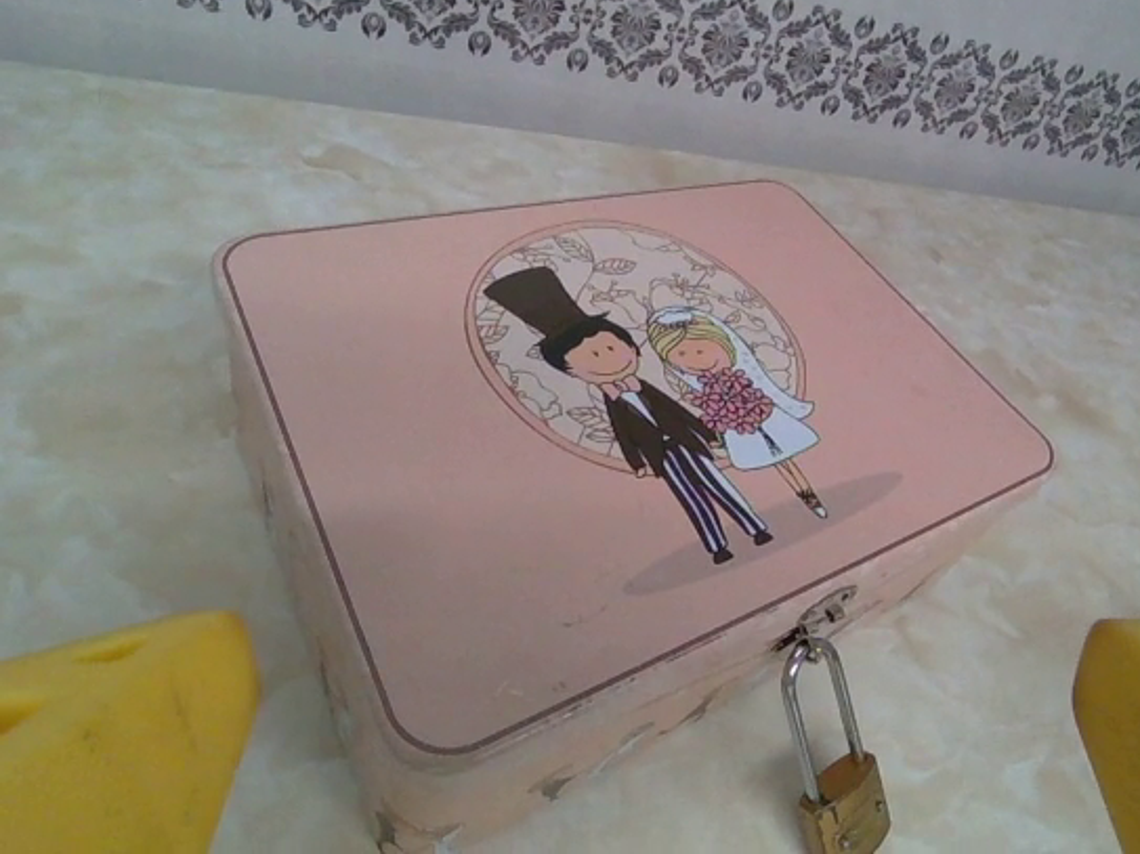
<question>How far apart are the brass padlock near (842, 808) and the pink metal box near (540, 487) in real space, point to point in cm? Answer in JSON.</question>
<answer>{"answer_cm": 13.6}</answer>
